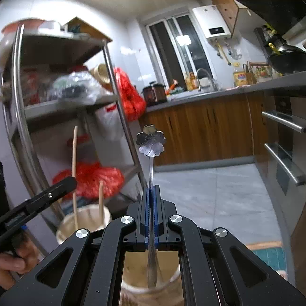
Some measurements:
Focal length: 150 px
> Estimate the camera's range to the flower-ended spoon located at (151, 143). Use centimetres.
approximately 13.1 cm
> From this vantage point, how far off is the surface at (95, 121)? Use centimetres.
approximately 101.7 cm
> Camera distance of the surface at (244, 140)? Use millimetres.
approximately 1255 mm
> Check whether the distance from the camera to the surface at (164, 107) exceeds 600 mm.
yes
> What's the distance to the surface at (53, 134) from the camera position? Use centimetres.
approximately 72.1 cm
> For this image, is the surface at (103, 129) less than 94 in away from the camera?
yes
